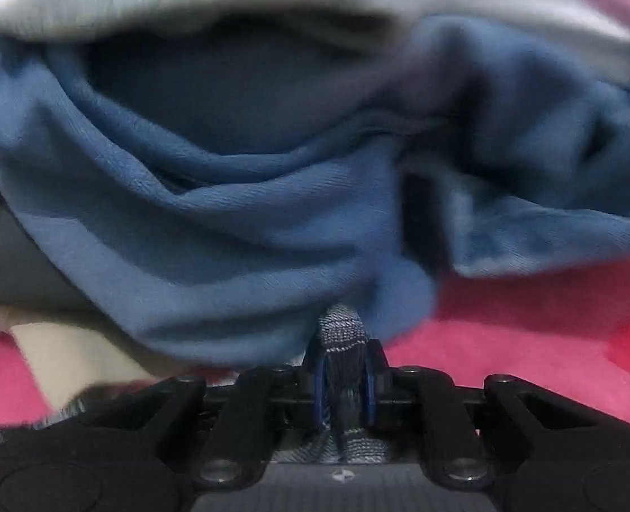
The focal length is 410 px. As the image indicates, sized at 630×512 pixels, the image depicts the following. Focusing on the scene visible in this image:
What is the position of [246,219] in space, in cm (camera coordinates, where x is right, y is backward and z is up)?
(-2.0, -12.0, 1.0)

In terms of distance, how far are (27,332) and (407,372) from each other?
0.527ft

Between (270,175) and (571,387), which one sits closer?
(270,175)

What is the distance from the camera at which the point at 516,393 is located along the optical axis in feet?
0.26

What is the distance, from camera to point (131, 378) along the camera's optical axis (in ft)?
0.46

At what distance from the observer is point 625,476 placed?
0.146ft

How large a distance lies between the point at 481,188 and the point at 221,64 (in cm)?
11.9

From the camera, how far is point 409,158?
0.15 m

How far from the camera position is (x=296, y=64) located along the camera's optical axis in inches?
4.71

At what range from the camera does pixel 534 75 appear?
0.14 metres

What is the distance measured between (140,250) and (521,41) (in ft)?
0.50

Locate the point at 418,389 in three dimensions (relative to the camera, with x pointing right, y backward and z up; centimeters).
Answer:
(2.3, -8.8, -3.0)

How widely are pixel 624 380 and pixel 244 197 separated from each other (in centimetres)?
18.5

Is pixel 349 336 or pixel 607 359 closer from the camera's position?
pixel 349 336

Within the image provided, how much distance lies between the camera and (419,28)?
109mm

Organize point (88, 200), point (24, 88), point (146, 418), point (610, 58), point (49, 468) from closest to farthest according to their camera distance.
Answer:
point (49, 468) → point (146, 418) → point (24, 88) → point (88, 200) → point (610, 58)

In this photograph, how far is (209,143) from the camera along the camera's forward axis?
0.384 feet
